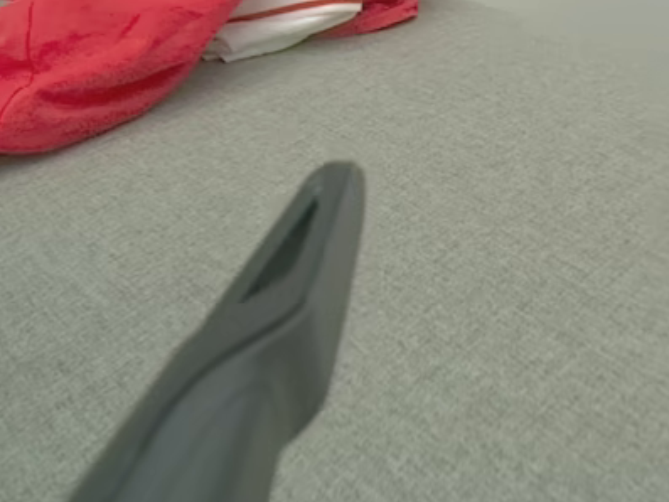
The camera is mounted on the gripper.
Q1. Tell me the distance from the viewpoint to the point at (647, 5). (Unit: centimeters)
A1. 69.8 cm

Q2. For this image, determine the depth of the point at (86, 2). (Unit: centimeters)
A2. 39.1 cm

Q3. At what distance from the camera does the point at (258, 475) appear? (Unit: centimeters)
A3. 7.8 cm

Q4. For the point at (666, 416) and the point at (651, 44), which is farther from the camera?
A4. The point at (651, 44)

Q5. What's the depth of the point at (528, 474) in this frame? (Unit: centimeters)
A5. 20.6 cm

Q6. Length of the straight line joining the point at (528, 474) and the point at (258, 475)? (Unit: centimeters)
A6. 14.3 cm

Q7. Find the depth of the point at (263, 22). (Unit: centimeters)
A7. 43.9 cm

